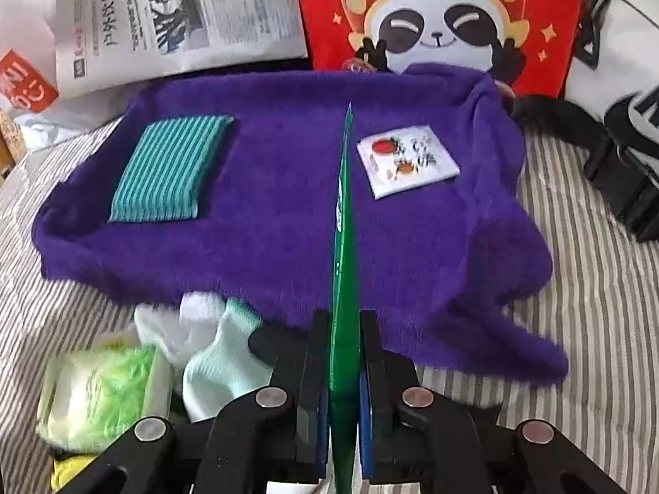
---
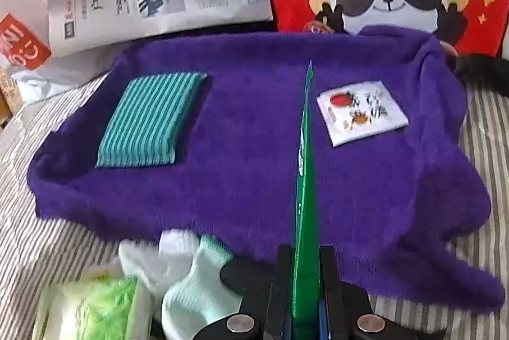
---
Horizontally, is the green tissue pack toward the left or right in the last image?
left

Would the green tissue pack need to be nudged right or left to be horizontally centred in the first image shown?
right

